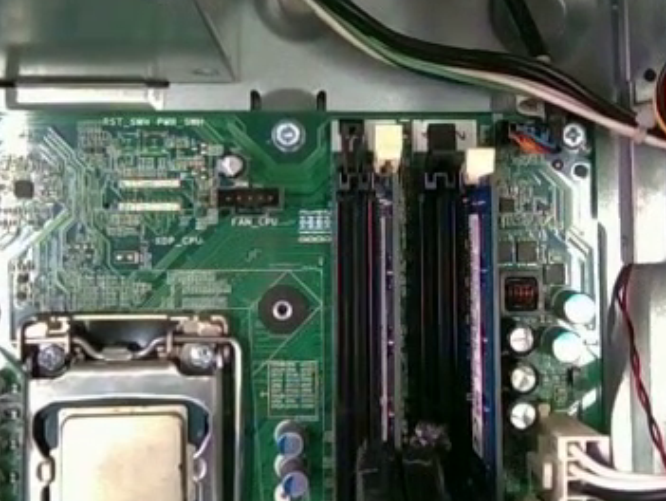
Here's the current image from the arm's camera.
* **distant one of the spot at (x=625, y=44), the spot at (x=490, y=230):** the spot at (x=625, y=44)
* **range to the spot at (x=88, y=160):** 18.6cm
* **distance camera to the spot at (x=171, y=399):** 18.3cm
